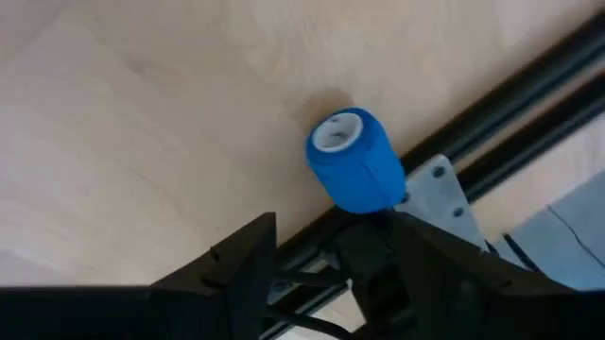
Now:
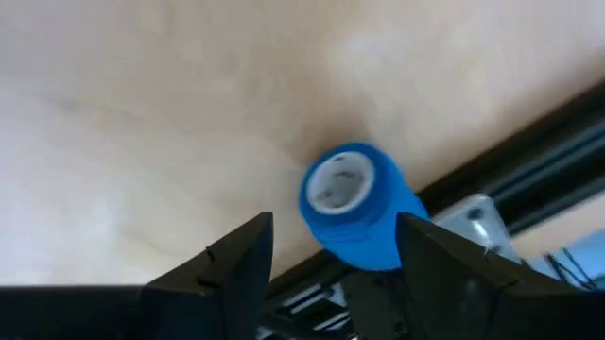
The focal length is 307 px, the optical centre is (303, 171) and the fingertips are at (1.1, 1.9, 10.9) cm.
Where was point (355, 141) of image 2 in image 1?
[347, 107]
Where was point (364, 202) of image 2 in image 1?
[358, 141]
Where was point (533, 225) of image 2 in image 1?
[486, 190]
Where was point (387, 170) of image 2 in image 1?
[372, 122]
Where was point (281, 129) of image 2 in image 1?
[289, 98]
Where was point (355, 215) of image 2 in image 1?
[349, 150]
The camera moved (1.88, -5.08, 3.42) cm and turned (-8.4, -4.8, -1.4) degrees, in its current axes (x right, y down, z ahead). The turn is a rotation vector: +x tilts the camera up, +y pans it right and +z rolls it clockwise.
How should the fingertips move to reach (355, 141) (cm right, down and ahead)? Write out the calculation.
Same point in image 1: (347, 107)
Lens distortion: small
Corrected for the turn = (347, 107) rotated by (8.4, 4.8, 1.4) degrees = (378, 58)
Shift in y = 58 - 141 = -83 px
Pixels from centre = 58 - 171 = -113 px
Depth = (focal length * move down - pixels from centre * move ahead) / shift = (307 * (-5.08) - (-113) * 3.42) / (-83) = (-1559.56 - (-386.46)) / (-83) = -1173.1 / (-83) = 14.1 cm
Right of the camera = (x - centre x) * depth / focal length = (355 - 303) * 14.1 / 307 = 2.4 cm
Down from the camera = (y - centre y) * depth / focal length = (141 - 171) * 14.1 / 307 = -1.4 cm
Offset = (right, down, depth) - fingertips = (2.4, -1.4, 14.1) - (1.1, 1.9, 10.9) = (1.3, -3.3, 3.2) cm
Between the fingers? no
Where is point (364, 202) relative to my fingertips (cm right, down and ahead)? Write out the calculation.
Same point in image 1: (358, 141)
Lens distortion: small
Corrected for the turn = (358, 141) rotated by (8.4, 4.8, 1.4) degrees = (388, 95)
Shift in y = 95 - 202 = -107 px
Pixels from centre = 95 - 171 = -76 px
Depth = (focal length * move down - pixels from centre * move ahead) / shift = (307 * (-5.08) - (-76) * 3.42) / (-107) = (-1559.56 - (-259.92)) / (-107) = -1299.64 / (-107) = 12.1 cm
Right of the camera = (x - centre x) * depth / focal length = (364 - 303) * 12.1 / 307 = 2.4 cm
Down from the camera = (y - centre y) * depth / focal length = (202 - 171) * 12.1 / 307 = 1.2 cm
Offset = (right, down, depth) - fingertips = (2.4, 1.2, 12.1) - (1.1, 1.9, 10.9) = (1.3, -0.7, 1.2) cm
Between the fingers? maybe
